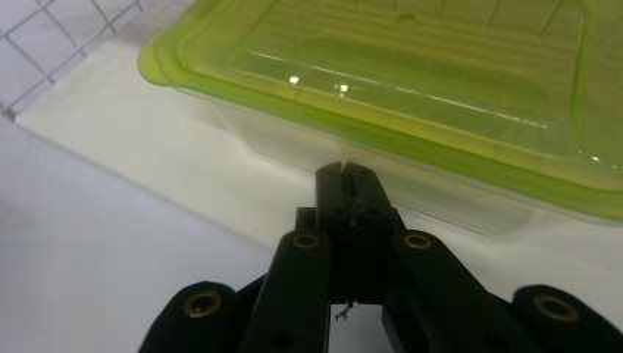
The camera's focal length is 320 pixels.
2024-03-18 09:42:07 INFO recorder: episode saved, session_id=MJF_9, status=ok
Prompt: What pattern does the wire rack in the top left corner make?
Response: Its thin wires cross to form a grid.

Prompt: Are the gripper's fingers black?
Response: Yes, they are.

Prompt: What's the camera's distance to the green lid at column 412, row 66? Use centimetres. Answer in a sentence.
Response: The photo places the green lid at column 412, row 66 at a depth of 17.2 cm.

Prompt: Please determine whether the spot at pixel column 237, row 281 is closer to the camera than the spot at pixel column 515, row 103.
Response: Yes.

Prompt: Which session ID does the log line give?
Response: The session ID is MJF_9.

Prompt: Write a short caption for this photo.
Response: A black robot gripper reaches towards a clear plastic container with a green lid.

